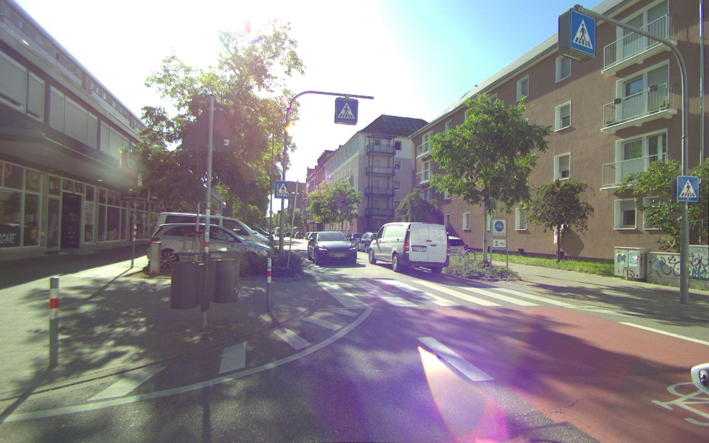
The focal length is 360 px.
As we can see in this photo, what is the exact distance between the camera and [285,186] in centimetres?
1233

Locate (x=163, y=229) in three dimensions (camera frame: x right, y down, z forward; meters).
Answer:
(-6.68, 0.18, 12.53)

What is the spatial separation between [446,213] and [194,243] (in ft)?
87.6

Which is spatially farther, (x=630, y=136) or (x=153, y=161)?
(x=630, y=136)

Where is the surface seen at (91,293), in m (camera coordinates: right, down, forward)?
(-5.48, 1.37, 7.51)

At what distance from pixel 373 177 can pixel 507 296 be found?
143 feet

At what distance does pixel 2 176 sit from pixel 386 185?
43.8m

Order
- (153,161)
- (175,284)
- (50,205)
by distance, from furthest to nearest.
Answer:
(50,205)
(153,161)
(175,284)

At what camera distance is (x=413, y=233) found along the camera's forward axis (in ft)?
41.9

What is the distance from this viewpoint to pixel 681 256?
11.4 meters

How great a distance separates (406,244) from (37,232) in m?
13.9

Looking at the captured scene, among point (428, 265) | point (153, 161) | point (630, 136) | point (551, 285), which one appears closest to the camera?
point (153, 161)

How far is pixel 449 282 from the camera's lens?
1130 cm

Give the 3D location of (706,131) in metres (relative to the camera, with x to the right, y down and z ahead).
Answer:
(13.51, -3.45, 14.05)

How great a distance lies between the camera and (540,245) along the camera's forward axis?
2222 centimetres

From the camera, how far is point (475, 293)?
9.39m

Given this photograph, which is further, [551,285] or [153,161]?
[551,285]

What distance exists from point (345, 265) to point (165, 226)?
277 inches

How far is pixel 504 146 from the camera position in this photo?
41.5 feet

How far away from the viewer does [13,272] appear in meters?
9.76

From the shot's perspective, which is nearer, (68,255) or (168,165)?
(168,165)

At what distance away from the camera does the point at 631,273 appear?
1287cm

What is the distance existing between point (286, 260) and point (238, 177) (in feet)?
9.70
